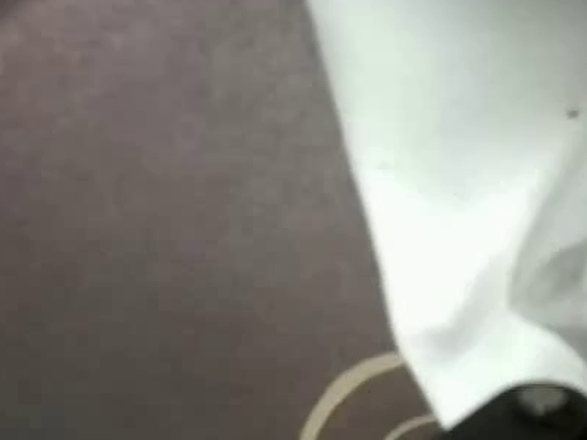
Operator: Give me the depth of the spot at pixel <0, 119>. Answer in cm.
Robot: 19.0 cm.
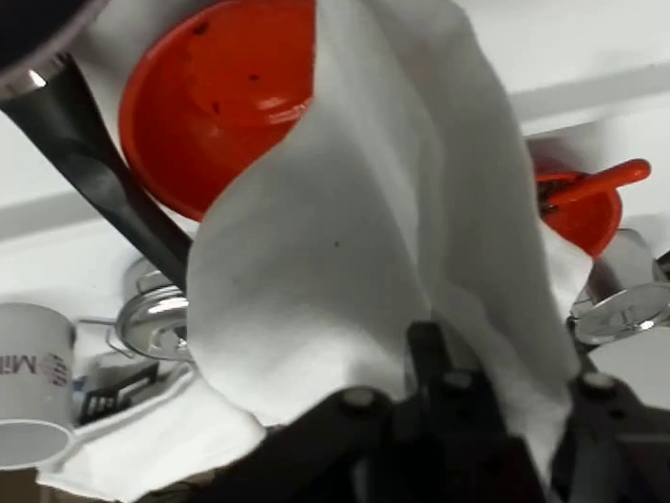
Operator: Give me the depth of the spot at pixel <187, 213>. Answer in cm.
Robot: 39.6 cm.
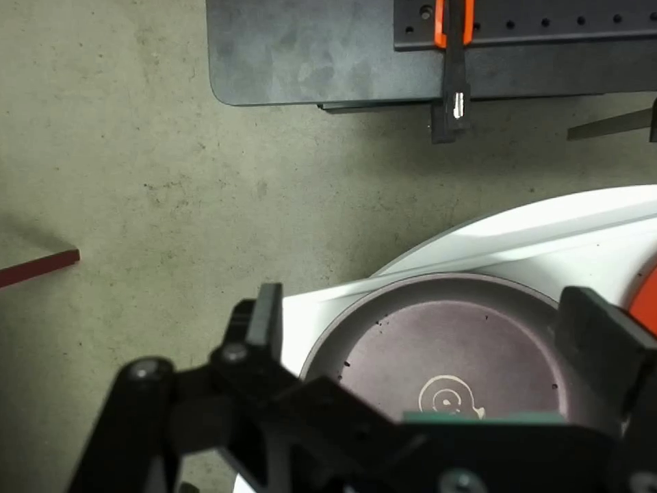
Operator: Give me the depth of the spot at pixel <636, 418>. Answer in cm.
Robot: 9.1 cm.
